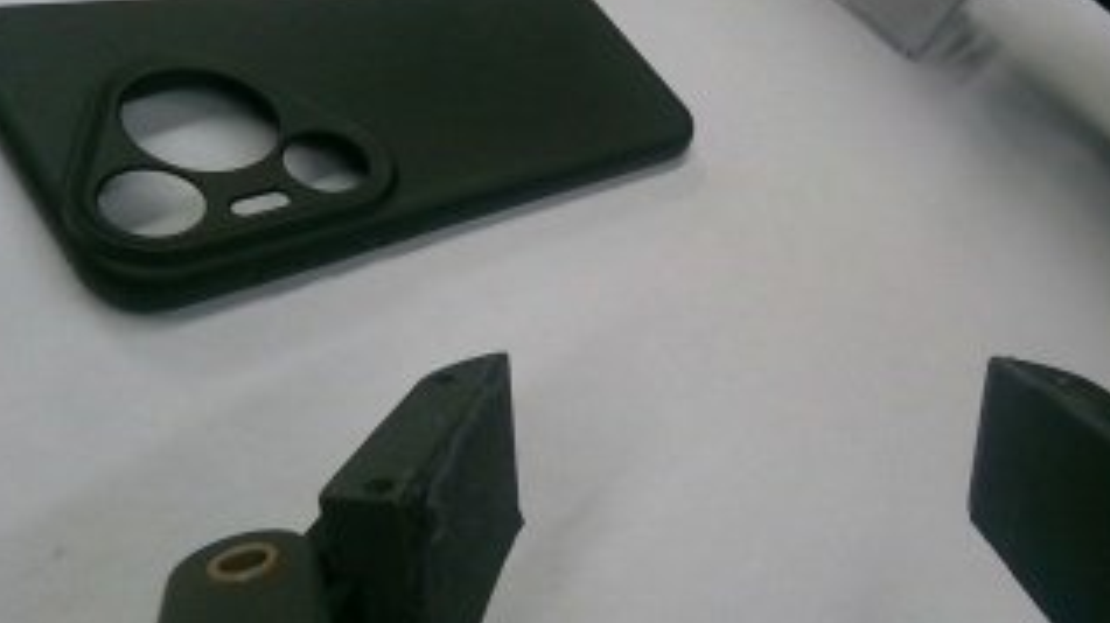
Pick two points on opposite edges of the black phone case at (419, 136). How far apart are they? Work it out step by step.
True size ≈ 16.3 cm
Endpoints: (15, 162), (690, 119)
Size in pixels = √((690 − 15)² + (162 − 119)²) = 676 px
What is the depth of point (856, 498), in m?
0.199
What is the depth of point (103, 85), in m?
0.156
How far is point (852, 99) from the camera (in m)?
0.300
